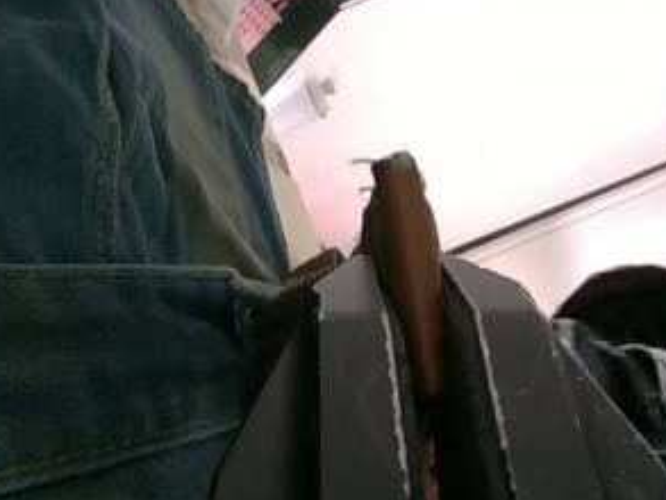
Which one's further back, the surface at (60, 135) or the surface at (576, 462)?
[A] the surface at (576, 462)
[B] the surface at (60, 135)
[B] the surface at (60, 135)
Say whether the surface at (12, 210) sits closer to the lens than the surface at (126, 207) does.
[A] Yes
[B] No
[A] Yes
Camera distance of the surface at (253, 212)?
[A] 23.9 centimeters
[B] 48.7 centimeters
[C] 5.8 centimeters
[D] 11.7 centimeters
[B] 48.7 centimeters
